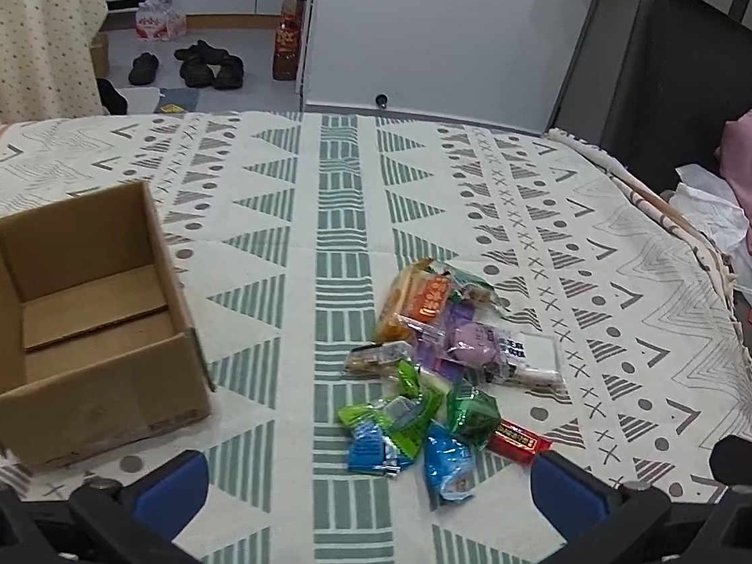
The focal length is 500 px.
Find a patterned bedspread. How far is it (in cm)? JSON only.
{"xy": [293, 220], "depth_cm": 53.5}
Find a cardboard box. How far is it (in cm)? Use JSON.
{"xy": [129, 376], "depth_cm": 27.0}
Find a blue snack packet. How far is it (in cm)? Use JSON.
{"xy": [449, 461], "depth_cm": 33.3}
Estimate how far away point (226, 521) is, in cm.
30.8
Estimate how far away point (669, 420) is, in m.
0.41
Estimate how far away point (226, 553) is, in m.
0.29
